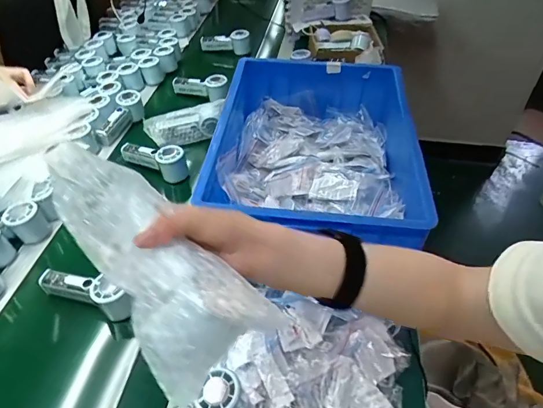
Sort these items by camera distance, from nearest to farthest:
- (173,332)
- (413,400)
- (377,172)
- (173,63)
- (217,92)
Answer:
(173,332)
(413,400)
(377,172)
(217,92)
(173,63)

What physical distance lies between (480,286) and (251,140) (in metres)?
0.537

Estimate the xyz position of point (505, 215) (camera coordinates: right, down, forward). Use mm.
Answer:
(1066, 51, 1853)

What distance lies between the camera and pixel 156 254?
0.291 metres

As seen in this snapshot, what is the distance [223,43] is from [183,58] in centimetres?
13.1

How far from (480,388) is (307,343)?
515 millimetres

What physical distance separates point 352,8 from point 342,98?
0.506 m

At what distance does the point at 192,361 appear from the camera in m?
0.269

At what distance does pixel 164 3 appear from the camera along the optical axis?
4.744 feet

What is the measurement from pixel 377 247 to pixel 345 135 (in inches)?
19.24

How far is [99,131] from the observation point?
0.910m

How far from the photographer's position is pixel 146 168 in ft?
2.843

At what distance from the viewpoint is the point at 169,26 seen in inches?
51.21

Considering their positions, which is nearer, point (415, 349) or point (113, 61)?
point (415, 349)

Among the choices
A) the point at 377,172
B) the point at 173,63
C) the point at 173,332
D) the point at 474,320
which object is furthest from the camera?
the point at 173,63

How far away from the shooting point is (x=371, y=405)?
1.727 feet

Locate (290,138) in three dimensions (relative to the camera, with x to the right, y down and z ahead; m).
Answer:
(0.039, -0.131, 0.813)

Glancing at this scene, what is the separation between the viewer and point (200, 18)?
1397mm

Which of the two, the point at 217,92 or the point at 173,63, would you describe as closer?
the point at 217,92

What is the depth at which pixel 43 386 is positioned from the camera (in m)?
1.054

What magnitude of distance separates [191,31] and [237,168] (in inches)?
30.26

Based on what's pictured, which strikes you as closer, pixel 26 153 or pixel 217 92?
pixel 26 153

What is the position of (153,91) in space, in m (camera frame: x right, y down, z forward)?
(-0.328, -0.310, 1.126)
